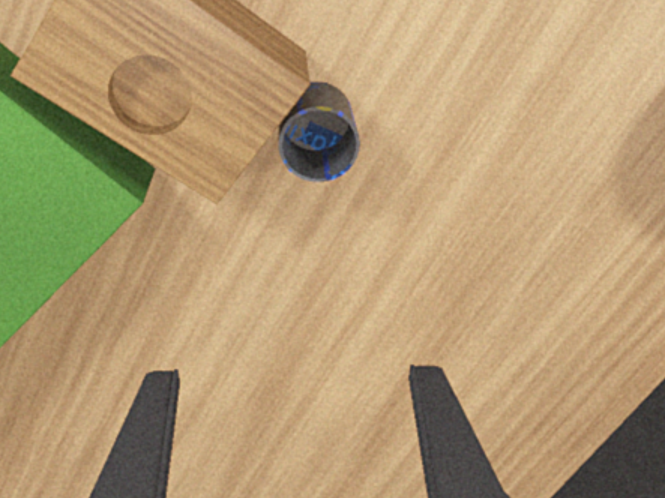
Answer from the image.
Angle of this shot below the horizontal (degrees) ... 59
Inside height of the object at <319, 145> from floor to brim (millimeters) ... 29
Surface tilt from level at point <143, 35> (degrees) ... 0
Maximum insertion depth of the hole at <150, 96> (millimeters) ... 9
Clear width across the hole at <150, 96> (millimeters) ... 29
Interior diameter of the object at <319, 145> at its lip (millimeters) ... 28
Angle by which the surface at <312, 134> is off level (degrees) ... 0
